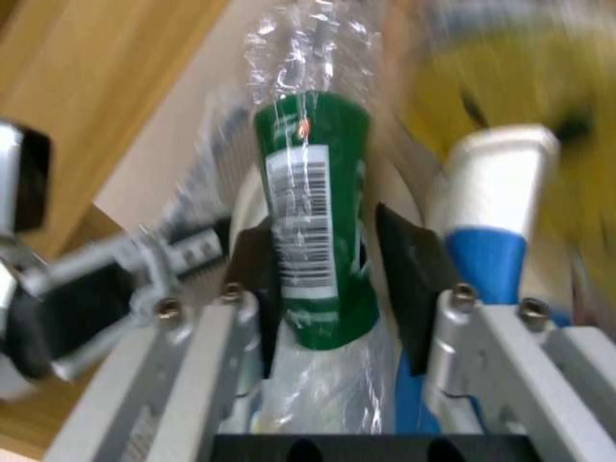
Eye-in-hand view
Operator: Need depth of the spot at (29,108) from the camera. Answer in cm. Tell me briefly.
Robot: It's about 23.3 centimetres away.
Operator: What depth would a depth sensor at the camera report for the spot at (36,104) (cm)? Tell me briefly.
Robot: Around 23.3 centimetres.
Operator: Estimate the camera's range to the spot at (26,188). Answer in cm. Tell me briefly.
Robot: It's roughly 14.1 centimetres from the lens.
